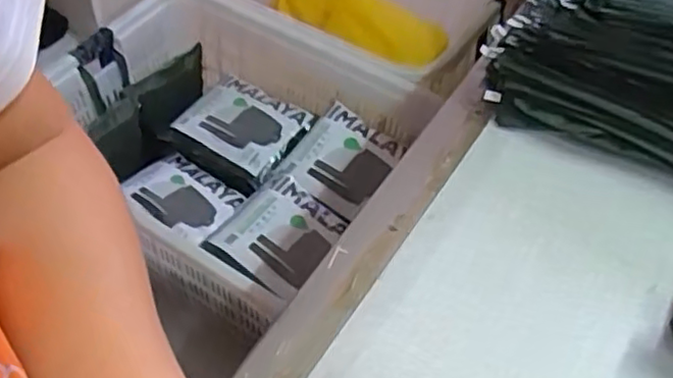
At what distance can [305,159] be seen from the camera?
1357 millimetres

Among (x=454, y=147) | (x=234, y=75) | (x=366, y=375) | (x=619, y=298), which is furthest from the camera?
(x=234, y=75)

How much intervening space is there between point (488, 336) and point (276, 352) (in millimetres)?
174

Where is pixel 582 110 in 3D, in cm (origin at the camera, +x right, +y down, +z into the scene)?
(23.4, -7.3, 68.1)

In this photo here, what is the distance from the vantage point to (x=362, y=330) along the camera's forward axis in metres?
0.539

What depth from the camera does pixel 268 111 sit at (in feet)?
4.807

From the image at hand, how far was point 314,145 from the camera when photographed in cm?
137.3

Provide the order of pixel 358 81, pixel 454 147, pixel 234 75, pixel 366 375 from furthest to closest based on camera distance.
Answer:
1. pixel 234 75
2. pixel 358 81
3. pixel 454 147
4. pixel 366 375

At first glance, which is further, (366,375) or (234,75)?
(234,75)

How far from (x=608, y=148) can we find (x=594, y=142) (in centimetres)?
1.3

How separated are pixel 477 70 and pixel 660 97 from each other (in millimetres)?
179

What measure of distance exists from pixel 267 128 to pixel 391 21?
46.1 cm

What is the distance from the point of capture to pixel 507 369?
1.743 ft

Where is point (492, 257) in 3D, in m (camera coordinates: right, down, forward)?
(0.134, 0.062, 0.600)

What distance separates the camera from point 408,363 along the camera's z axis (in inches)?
20.69

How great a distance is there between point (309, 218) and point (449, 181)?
0.630m

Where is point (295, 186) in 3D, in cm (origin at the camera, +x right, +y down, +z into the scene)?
(-8.4, -0.1, 128.8)

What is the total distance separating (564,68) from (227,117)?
2.951 feet

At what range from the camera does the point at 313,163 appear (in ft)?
4.409

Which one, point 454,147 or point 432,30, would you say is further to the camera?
point 432,30

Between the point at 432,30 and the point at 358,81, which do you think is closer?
the point at 358,81

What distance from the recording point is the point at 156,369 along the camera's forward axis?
0.259 metres

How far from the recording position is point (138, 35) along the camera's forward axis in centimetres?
163.7
